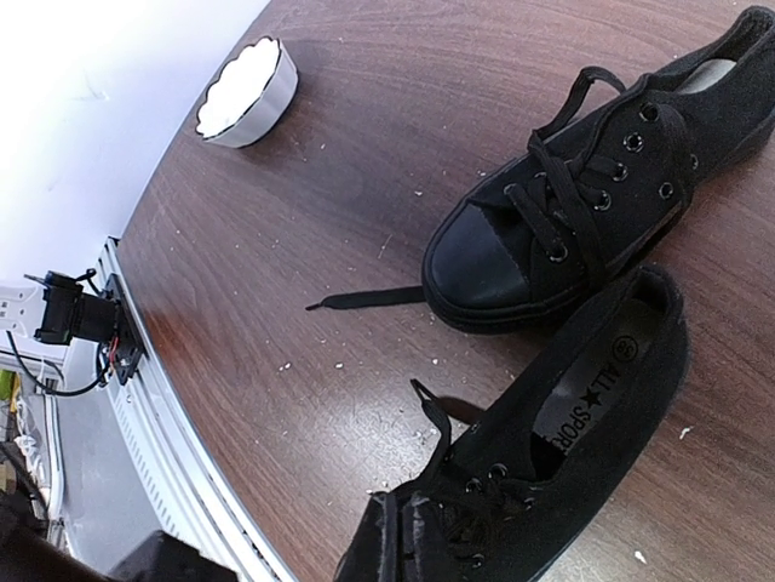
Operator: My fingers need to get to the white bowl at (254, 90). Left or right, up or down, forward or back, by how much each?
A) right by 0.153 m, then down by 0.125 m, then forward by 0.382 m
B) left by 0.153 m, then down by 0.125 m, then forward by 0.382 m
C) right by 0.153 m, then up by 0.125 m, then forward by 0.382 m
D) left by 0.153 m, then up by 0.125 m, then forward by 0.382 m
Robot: D) left by 0.153 m, then up by 0.125 m, then forward by 0.382 m
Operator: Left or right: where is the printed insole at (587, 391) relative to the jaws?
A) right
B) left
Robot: A) right
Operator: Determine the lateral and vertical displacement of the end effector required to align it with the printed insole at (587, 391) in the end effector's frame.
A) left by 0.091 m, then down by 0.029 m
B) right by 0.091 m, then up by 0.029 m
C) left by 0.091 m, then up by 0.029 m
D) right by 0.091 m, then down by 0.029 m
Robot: D) right by 0.091 m, then down by 0.029 m
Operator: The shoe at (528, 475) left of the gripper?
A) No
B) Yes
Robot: A) No
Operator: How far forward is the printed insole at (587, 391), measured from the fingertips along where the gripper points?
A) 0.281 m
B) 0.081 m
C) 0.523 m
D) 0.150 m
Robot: B) 0.081 m
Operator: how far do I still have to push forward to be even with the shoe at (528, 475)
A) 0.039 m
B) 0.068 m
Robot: A) 0.039 m
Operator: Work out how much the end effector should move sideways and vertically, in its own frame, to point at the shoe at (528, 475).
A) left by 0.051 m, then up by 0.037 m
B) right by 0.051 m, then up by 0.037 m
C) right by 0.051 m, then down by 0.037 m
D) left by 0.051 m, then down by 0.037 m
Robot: C) right by 0.051 m, then down by 0.037 m
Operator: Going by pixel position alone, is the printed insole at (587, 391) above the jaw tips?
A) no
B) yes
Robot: B) yes
